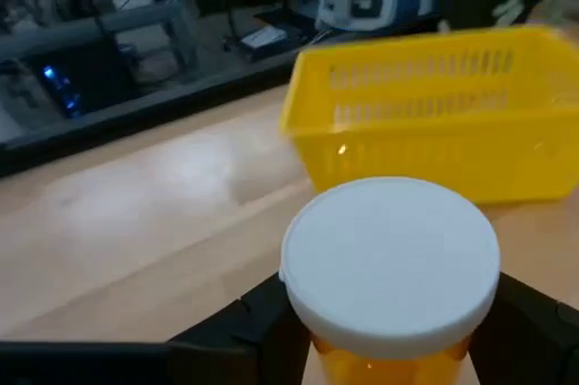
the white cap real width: 4 cm
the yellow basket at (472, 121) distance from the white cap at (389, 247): 9 cm
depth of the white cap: 7 cm
